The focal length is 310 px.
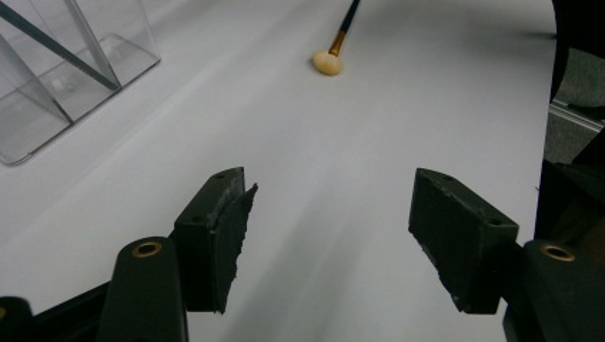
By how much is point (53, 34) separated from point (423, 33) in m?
0.297

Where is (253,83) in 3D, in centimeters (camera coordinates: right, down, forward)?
(-4.0, -7.0, 24.7)

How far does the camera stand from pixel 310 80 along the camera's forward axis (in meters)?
0.255

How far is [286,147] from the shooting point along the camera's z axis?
21.8cm

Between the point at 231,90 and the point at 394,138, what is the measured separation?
130 millimetres

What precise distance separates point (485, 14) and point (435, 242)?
0.350 meters

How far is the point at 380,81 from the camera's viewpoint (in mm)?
262

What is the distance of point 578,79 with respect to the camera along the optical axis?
122.1 centimetres

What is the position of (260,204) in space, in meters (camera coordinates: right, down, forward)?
(-0.027, 0.021, 0.194)

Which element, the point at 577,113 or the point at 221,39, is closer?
the point at 221,39

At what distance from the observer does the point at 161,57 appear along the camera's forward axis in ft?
0.830

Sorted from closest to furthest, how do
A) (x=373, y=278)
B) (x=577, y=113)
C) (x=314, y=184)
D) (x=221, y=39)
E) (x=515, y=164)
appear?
(x=373, y=278)
(x=314, y=184)
(x=515, y=164)
(x=221, y=39)
(x=577, y=113)

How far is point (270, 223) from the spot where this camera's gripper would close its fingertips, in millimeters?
84

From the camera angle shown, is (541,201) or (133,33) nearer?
(133,33)

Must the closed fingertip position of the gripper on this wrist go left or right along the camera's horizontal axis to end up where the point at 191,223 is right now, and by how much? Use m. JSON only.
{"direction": "left", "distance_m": 0.034}

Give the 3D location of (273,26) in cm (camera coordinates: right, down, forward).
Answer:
(-2.8, -13.5, 28.8)

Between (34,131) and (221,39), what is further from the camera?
(221,39)

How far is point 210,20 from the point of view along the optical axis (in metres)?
0.283

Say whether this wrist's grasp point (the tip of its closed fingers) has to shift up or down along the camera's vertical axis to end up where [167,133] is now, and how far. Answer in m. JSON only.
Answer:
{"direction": "up", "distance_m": 0.034}

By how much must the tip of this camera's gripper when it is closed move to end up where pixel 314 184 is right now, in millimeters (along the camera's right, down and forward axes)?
(-2, 1, 91)

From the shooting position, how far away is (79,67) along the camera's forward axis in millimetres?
194

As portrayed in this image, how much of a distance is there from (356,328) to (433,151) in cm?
13.6

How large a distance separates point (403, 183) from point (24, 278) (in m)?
0.224

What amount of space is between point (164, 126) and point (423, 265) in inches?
7.62

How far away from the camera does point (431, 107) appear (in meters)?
0.252

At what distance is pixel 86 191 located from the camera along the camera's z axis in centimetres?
18.7

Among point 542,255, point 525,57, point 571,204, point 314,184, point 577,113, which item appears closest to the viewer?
point 542,255
